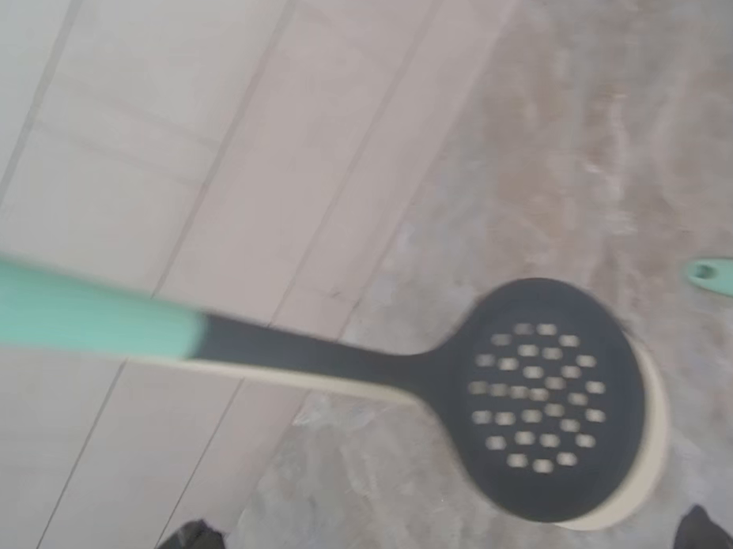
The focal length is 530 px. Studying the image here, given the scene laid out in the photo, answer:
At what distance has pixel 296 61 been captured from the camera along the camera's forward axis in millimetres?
478

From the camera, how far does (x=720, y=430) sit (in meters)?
0.290

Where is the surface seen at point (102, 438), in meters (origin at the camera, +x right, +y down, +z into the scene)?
(-0.260, 0.153, 0.603)

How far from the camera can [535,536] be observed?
1.225 feet

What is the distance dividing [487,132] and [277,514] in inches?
17.72

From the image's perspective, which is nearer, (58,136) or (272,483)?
(58,136)

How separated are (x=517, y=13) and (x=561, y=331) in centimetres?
36.9

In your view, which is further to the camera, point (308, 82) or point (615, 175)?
point (308, 82)

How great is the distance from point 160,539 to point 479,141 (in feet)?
1.906

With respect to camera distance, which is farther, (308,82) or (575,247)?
(308,82)

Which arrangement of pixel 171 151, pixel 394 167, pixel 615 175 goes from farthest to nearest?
pixel 394 167, pixel 171 151, pixel 615 175

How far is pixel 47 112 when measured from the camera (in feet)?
1.430

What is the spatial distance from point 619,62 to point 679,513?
12.06 inches

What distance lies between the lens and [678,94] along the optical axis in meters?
0.346

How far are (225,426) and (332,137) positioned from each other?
1.113 feet

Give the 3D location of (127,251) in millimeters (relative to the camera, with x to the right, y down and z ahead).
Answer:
(-205, -21, 511)

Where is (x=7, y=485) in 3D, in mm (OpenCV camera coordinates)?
(-339, 188, 592)

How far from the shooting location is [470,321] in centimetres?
24.8

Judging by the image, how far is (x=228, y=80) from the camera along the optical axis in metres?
0.467

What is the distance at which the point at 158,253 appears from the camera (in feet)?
1.714

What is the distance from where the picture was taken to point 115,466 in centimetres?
62.5

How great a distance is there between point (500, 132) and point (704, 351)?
0.257 meters

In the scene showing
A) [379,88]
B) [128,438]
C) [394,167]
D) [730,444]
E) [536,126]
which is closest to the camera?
[730,444]
